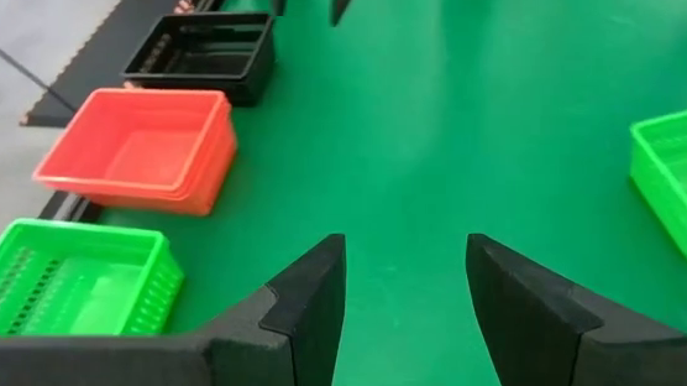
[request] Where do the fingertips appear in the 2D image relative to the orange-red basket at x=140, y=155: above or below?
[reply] below
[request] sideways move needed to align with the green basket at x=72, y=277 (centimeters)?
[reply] left by 28.7 cm
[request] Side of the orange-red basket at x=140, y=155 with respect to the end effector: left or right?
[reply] left
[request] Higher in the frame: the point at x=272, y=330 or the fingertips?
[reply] the fingertips
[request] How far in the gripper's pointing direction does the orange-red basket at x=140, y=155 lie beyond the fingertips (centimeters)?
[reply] about 33.3 cm
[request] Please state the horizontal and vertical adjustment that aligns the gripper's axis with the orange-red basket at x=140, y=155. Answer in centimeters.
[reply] left by 27.0 cm and down by 6.8 cm
